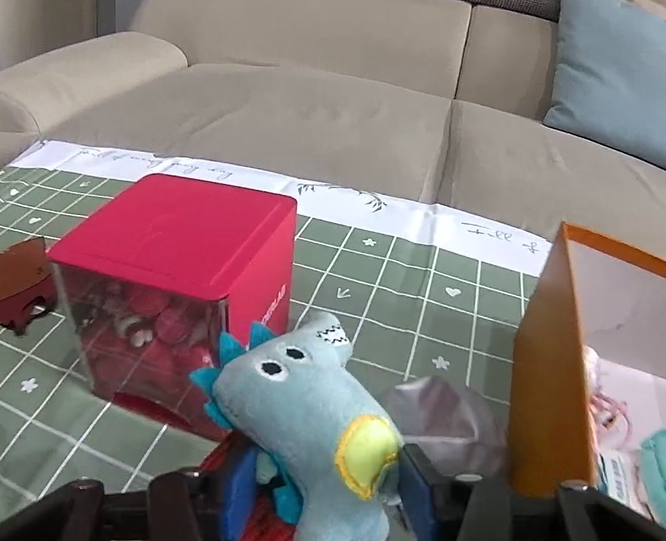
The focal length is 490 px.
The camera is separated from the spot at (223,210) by 29 cm.
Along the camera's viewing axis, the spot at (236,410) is 13 cm out.
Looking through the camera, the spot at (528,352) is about 33 cm away.
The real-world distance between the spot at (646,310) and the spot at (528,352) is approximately 12 cm.
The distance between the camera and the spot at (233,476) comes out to 10 cm.
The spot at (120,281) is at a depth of 23 cm.
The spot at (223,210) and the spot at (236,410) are 18 cm apart.
